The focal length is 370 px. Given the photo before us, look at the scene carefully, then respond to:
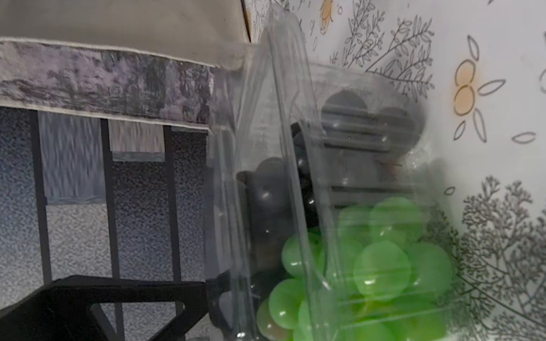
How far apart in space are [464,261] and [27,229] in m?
0.674

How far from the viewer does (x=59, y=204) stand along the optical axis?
2.103 ft

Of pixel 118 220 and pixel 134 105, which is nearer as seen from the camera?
pixel 134 105

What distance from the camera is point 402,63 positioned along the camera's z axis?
154 mm

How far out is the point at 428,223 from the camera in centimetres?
12.4

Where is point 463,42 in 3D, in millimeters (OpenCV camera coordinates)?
(63, -39, 120)

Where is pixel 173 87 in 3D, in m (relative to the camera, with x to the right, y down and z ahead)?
(-0.123, -0.095, 0.532)

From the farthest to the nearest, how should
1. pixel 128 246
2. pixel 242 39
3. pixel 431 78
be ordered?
pixel 128 246
pixel 242 39
pixel 431 78

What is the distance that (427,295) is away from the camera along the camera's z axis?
0.111 metres

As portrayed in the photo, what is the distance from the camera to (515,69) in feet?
0.325

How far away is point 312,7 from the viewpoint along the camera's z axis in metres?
0.253

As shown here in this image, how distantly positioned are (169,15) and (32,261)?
16.46 inches

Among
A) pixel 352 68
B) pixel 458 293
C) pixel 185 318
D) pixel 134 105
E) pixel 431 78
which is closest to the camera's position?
pixel 458 293

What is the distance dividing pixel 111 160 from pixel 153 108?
181 millimetres

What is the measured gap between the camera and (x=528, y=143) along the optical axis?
9.3cm

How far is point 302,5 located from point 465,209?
7.90 inches

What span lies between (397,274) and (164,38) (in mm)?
403

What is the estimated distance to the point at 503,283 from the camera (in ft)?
0.322

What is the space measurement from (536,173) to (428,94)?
5.5cm

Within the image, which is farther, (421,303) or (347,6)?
(347,6)

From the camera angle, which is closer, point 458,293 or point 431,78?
point 458,293

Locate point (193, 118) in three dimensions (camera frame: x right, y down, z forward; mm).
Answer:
(-103, -62, 548)

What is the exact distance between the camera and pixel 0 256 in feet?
2.011
